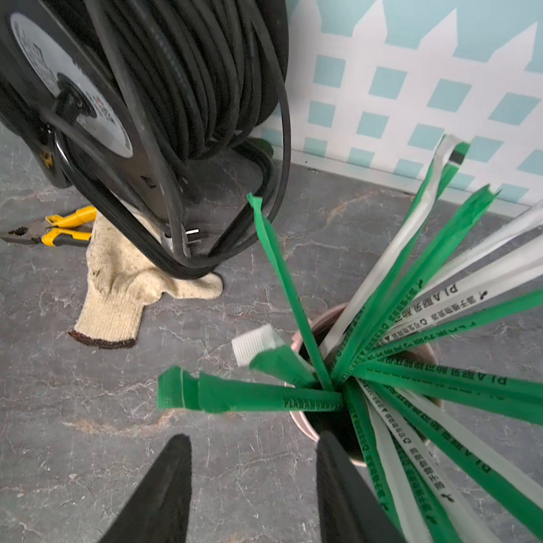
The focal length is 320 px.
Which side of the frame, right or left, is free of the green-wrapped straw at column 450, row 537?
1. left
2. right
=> 1. left
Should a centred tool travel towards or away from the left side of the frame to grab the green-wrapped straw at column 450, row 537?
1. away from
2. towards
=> 1. away from
